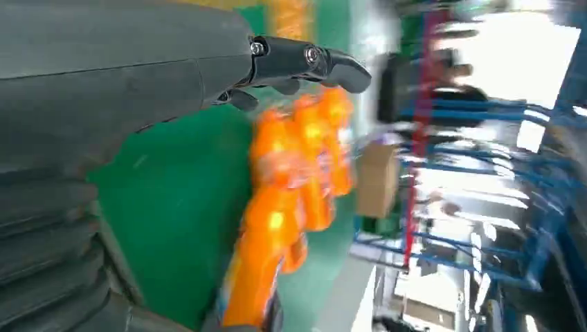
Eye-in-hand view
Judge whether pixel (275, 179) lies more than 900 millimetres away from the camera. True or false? false
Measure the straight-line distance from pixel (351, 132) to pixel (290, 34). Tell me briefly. My estimate is 481 millimetres.
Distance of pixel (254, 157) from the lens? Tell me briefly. 438 millimetres, roughly.
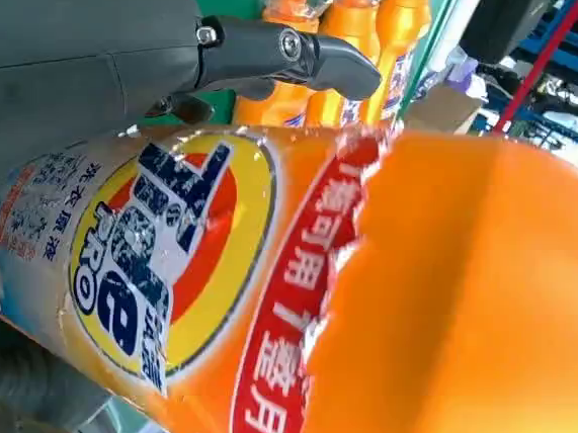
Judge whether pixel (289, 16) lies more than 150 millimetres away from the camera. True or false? true
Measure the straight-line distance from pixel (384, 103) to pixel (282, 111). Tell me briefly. My estimate is 256 millimetres.
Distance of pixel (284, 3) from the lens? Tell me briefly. 361 millimetres, roughly.
